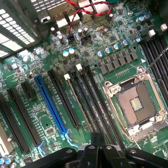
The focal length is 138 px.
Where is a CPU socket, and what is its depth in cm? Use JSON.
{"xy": [136, 101], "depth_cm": 21.2}
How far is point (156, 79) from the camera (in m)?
0.212
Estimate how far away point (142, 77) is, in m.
0.207
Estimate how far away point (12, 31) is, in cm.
13.9
